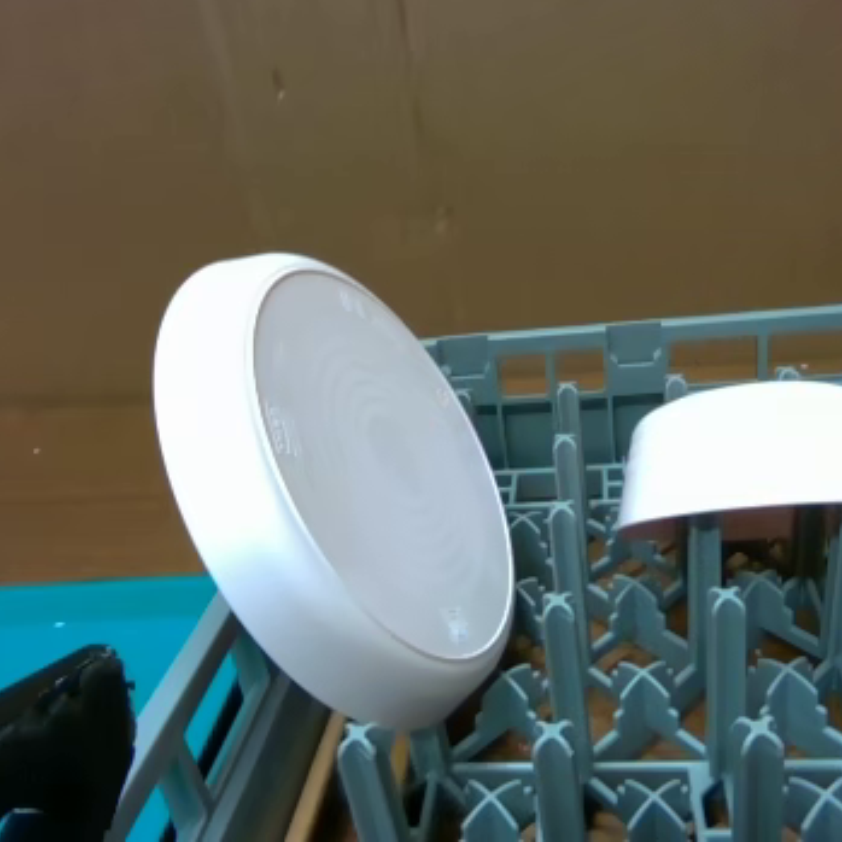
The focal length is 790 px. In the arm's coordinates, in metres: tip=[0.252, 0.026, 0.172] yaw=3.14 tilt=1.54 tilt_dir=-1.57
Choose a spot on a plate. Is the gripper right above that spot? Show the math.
Plate: pixel (338, 495)
Going straight down, the gripper lands: below the image
Gap right in the image ~ -0.057 m
Gap up in the image ~ 0.138 m
Image right, in the arm's axes = (cos(yaw), sin(yaw)) = (cos(3.14), sin(3.14)) = (-1.000, 0.002)
Image up, in the arm's axes = (-sin(yaw), cos(yaw)) = (-0.002, -1.000)
Move = gap right * image right + gap up * image up = -0.057 * (-1.000, 0.002) + 0.138 * (-0.002, -1.000) = (0.057, -0.138) m
Target = tip + move = (0.252, 0.026) + (0.057, -0.138) = (0.309, -0.112) m
Length of the move = sqrt(0.057**2 + (-0.138)**2) = 0.149 m
Lined up (within 0.02 m)? 0.149 >= 0.02, so no
